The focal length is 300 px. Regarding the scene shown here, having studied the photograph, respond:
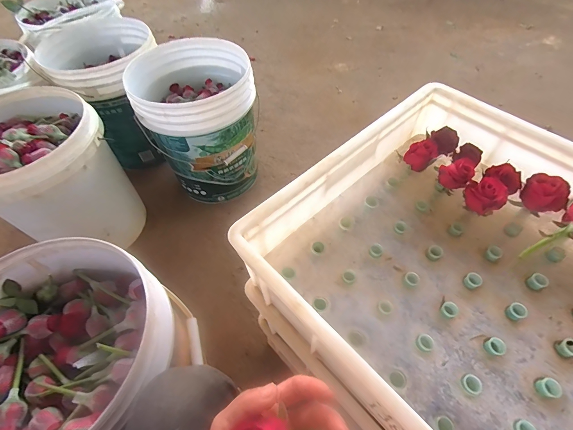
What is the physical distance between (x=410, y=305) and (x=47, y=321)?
1.700 ft

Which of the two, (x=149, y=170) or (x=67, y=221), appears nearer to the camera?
(x=67, y=221)

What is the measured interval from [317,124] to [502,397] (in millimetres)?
992

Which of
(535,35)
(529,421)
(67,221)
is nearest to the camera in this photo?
(529,421)

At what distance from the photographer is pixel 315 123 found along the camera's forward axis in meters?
1.153

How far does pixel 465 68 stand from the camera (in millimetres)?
1389

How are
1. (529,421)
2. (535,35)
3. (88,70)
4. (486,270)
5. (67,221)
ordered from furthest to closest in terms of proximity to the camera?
1. (535,35)
2. (88,70)
3. (67,221)
4. (486,270)
5. (529,421)

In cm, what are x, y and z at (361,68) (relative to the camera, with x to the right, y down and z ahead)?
(35.3, -69.1, 143.4)

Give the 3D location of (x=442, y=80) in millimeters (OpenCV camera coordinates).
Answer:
(690, -593, 1345)

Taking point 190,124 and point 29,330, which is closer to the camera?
point 29,330

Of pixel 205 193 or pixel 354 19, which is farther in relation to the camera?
pixel 354 19

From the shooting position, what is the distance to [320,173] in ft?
1.304

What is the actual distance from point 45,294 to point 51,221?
0.238 meters

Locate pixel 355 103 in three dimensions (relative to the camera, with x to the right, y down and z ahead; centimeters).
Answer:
(27.8, -45.1, 122.8)

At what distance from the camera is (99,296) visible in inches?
19.60

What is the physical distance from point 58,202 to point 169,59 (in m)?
0.481

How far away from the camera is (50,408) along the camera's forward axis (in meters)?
0.398

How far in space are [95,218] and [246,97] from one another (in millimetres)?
468

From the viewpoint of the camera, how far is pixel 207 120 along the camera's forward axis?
28.20 inches

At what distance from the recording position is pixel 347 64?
4.830 feet

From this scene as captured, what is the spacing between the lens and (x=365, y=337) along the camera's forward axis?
35.3 cm

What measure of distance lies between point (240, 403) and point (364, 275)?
231 millimetres

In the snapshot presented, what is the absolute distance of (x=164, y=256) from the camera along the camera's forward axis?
0.892 m
